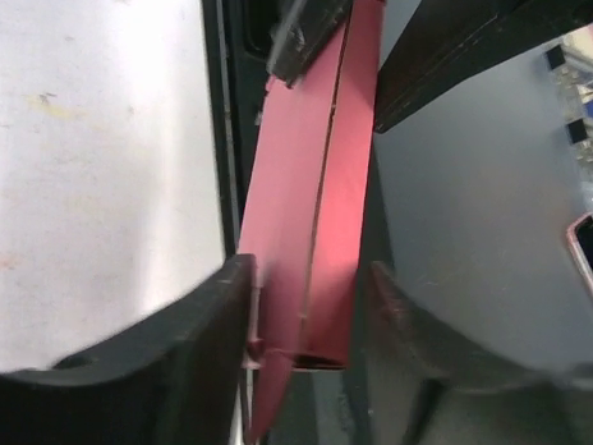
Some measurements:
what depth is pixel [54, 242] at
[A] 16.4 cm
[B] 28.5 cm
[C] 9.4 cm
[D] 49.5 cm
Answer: B
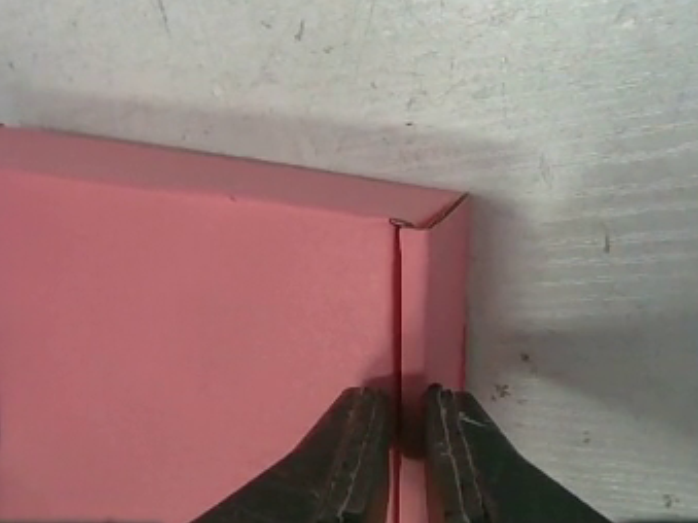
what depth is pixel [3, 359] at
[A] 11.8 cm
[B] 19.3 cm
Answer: B
